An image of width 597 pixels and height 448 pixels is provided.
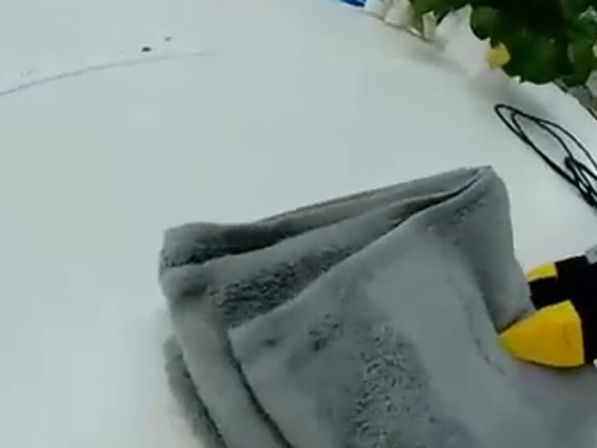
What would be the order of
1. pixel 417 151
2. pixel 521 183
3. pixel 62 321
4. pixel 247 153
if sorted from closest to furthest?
1. pixel 62 321
2. pixel 247 153
3. pixel 417 151
4. pixel 521 183

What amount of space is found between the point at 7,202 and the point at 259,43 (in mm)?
313

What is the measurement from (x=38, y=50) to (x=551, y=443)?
1.667 ft

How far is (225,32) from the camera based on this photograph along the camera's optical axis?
0.392 meters

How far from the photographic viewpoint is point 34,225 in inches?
6.43

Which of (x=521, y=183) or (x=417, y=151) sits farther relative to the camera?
(x=521, y=183)

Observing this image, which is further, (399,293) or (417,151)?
(417,151)

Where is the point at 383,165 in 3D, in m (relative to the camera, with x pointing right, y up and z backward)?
(0.064, 0.046, -0.283)

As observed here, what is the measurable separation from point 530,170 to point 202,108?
375 mm

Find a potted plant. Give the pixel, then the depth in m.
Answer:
[521, 13], 0.435 m

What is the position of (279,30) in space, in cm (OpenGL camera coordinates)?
(-2.6, 25.1, -43.9)

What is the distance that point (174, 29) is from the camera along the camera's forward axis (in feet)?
1.223

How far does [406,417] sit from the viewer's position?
0.118 metres

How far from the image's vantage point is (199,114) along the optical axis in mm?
262

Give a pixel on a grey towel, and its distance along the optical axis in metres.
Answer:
(358,330), 0.132 metres

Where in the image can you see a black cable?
[555,139]

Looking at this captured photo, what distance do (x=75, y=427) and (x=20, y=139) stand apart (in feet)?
0.647

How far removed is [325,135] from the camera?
28.7 centimetres

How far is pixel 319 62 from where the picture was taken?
0.392 metres

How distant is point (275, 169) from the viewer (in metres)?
0.241
